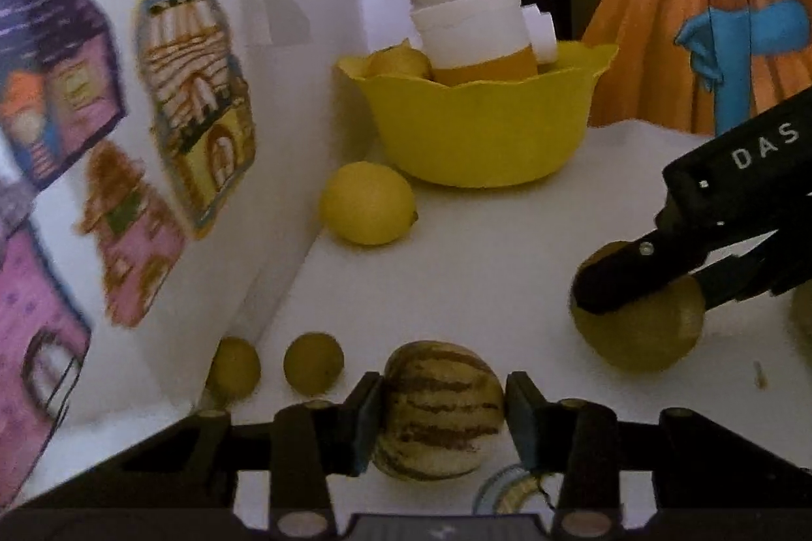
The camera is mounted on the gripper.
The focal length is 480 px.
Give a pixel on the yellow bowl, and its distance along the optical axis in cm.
(x=480, y=128), 31 centimeters

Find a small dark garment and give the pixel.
I can't spot any small dark garment.

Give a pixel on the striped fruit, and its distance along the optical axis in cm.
(x=438, y=412), 14 centimeters

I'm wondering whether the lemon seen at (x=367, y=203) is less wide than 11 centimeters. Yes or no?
yes

